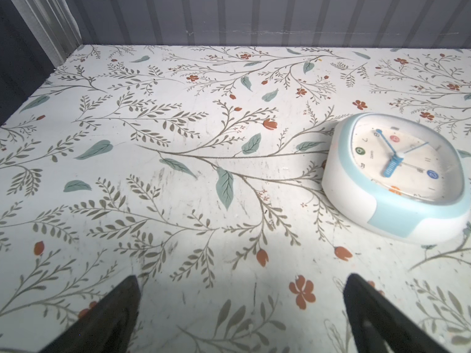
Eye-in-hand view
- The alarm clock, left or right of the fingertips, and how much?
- Right by 0.112m.
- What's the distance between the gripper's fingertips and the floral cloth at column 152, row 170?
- 0.131m.
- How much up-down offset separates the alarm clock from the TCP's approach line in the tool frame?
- Up by 0.011m.
